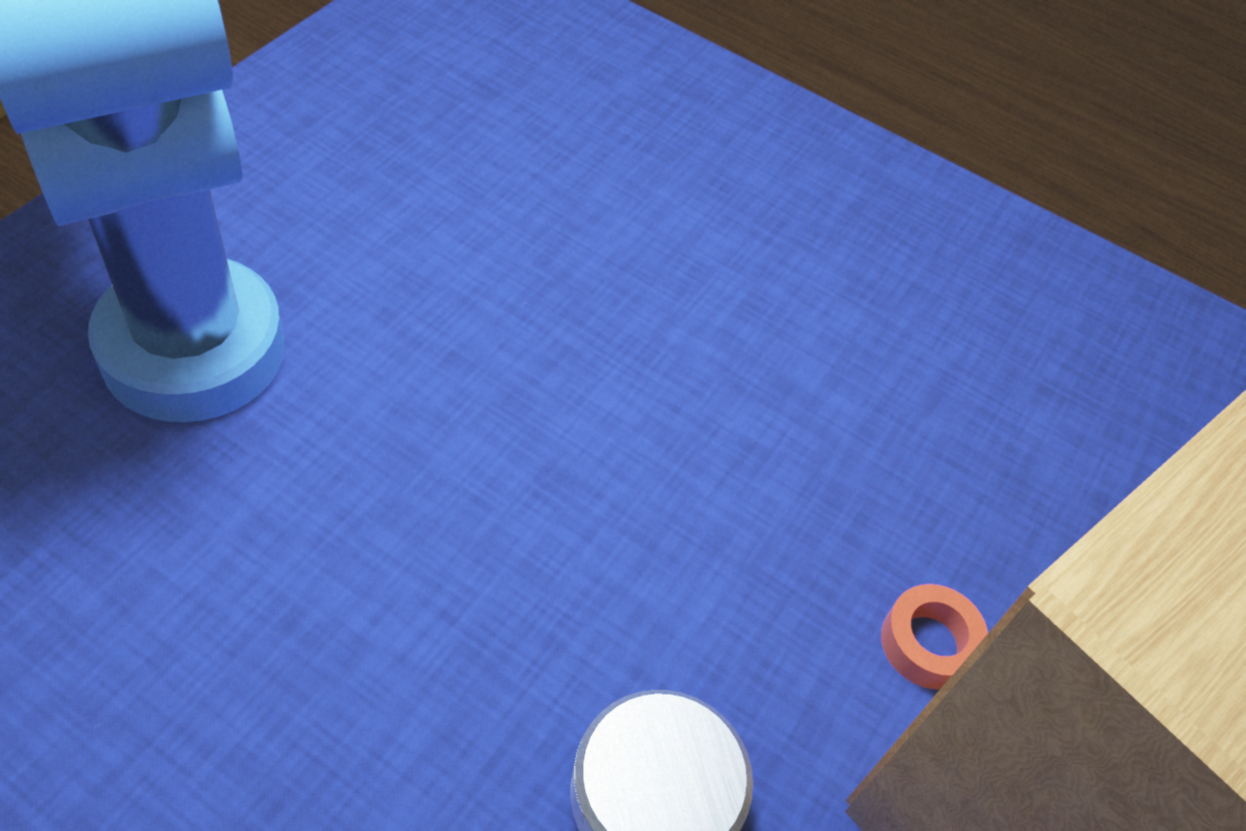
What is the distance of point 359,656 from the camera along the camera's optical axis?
0.598 m

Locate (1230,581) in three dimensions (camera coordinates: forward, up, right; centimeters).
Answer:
(40.3, -5.8, 21.1)

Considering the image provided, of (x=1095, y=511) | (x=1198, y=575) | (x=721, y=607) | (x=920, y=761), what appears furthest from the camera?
(x=1095, y=511)

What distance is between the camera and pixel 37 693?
569 millimetres

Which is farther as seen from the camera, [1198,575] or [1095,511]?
[1095,511]

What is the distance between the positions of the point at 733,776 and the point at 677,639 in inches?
3.69

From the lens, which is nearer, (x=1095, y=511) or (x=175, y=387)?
(x=175, y=387)

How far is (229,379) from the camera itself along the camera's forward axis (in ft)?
2.134

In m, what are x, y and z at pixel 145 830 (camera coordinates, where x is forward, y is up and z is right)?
(0.538, -0.192, -0.221)

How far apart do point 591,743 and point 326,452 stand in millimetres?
236

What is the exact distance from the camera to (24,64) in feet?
1.428

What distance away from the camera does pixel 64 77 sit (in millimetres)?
445

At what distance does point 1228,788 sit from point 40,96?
484 mm

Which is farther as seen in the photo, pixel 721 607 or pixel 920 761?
pixel 721 607

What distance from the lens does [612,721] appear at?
55.6 centimetres

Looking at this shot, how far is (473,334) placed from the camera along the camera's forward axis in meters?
0.729

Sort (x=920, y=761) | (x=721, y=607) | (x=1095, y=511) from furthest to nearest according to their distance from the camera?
(x=1095, y=511) > (x=721, y=607) > (x=920, y=761)

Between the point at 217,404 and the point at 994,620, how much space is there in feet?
1.493

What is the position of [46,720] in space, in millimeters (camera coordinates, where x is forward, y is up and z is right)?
(562, -148, -279)

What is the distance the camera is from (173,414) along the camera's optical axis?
2.155ft

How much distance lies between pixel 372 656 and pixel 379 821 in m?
0.085

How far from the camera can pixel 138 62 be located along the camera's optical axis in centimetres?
45.4

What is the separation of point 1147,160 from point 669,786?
6.533ft
